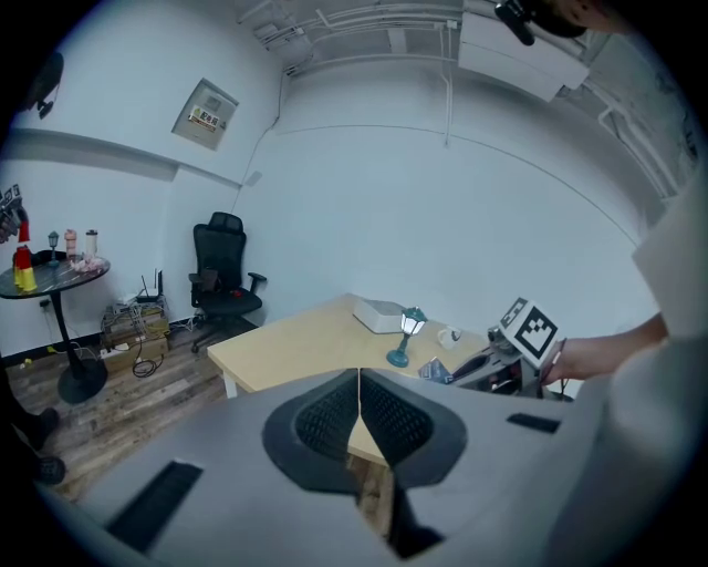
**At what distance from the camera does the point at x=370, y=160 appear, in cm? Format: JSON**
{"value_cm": 109.8}

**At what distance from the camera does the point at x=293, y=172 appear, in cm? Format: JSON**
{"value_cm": 130.2}

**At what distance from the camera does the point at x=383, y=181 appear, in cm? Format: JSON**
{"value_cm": 108.6}

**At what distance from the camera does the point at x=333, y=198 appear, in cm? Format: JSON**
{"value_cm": 120.9}

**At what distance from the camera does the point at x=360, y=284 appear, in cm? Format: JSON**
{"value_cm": 120.6}

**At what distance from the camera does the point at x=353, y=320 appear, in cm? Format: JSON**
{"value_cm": 74.9}

